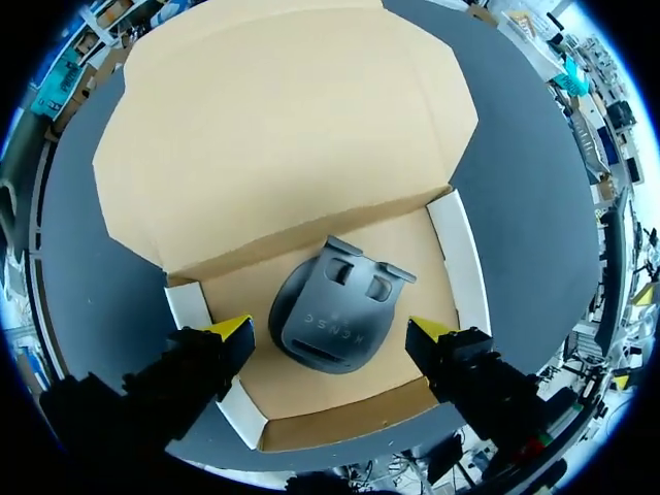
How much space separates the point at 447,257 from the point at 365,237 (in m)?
0.064

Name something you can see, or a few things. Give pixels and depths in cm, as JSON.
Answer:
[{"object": "phone stand", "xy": [332, 315], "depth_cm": 12.3}, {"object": "box", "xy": [459, 259], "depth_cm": 13.0}]

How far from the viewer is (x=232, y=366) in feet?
0.255

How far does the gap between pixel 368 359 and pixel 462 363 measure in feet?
0.289

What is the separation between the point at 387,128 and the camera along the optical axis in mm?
99

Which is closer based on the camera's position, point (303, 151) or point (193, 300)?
point (303, 151)

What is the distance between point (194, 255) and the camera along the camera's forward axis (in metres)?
0.102

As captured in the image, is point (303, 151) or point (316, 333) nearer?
point (303, 151)

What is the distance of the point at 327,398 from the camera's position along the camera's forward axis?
139 mm

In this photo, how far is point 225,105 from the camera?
8.3cm

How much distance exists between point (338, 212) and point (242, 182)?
51 mm

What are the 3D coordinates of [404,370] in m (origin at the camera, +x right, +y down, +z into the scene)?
(0.058, 0.102, 0.144)

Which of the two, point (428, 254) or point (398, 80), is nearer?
point (398, 80)

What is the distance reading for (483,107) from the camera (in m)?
0.166

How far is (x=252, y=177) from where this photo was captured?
0.096 meters

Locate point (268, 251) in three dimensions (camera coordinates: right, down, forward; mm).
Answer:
(-38, 5, 129)

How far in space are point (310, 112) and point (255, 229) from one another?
64mm

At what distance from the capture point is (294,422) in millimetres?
132
